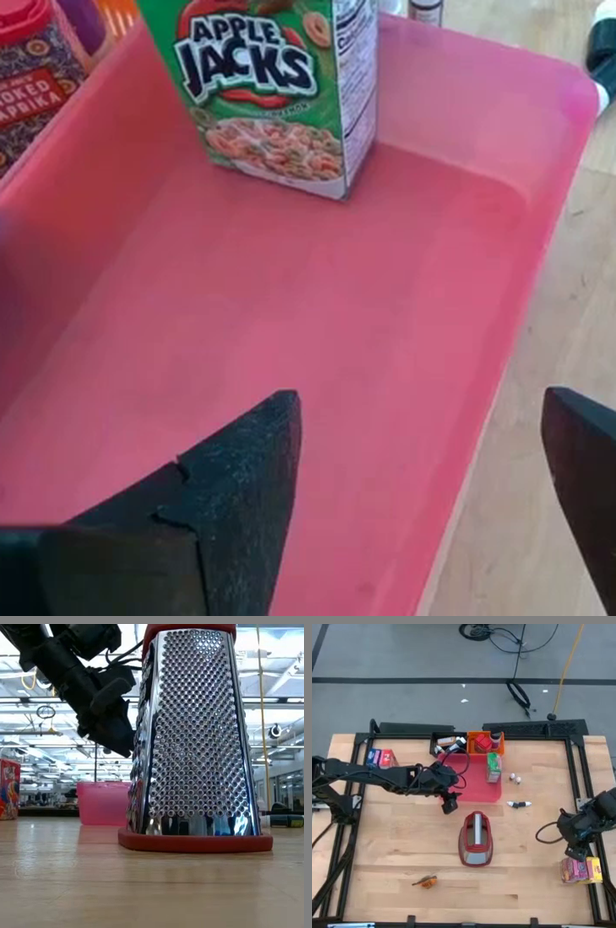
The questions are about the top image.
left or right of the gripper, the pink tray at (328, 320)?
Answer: left
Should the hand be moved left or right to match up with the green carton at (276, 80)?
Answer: left
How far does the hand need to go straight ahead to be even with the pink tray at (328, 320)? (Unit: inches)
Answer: 5.1 in
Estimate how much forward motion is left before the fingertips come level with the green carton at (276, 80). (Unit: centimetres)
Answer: 13.2 cm
